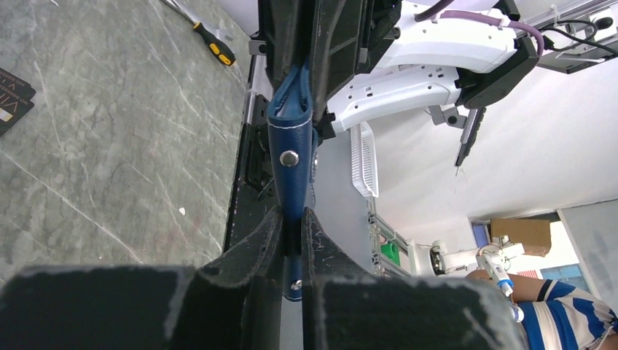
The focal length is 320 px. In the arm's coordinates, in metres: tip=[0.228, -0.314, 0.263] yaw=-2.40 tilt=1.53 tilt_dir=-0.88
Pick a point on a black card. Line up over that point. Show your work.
Black card: pixel (20, 87)
Spot straight below the gripper: (69, 293)
Gap right in the image ≈ -0.111 m
Gap up in the image ≈ 0.156 m
Image right, in the arm's axes = (cos(yaw), sin(yaw)) = (cos(-2.40), sin(-2.40)) = (-0.737, -0.675)
Image up, in the arm's axes = (-sin(yaw), cos(yaw)) = (0.675, -0.737)
Move = gap right × image right + gap up × image up = -0.111 × (-0.737, -0.675) + 0.156 × (0.675, -0.737) = (0.187, -0.040) m
Target = tip + move = (0.228, -0.314) + (0.187, -0.040) = (0.415, -0.354) m
Distance to move = √(0.187² + (-0.040)²) = 0.191 m
Lined up to begin with (within 0.02 m)? 0.191 ≥ 0.02, so no
